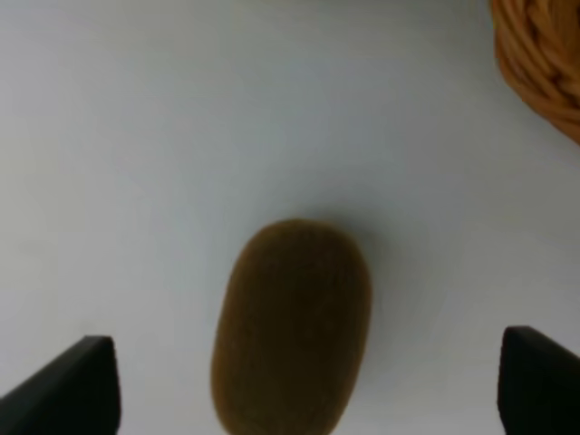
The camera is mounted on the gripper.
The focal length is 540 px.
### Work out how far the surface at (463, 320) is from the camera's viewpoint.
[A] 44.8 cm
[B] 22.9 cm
[B]

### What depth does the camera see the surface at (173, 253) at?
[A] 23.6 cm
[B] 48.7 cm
[A]

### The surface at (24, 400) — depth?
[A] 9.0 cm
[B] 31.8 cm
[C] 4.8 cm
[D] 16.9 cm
[A]

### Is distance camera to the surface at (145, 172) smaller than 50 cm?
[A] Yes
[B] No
[A]

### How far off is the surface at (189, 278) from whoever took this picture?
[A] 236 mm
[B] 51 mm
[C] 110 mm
[A]

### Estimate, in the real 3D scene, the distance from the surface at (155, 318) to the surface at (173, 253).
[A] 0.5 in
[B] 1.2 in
[B]

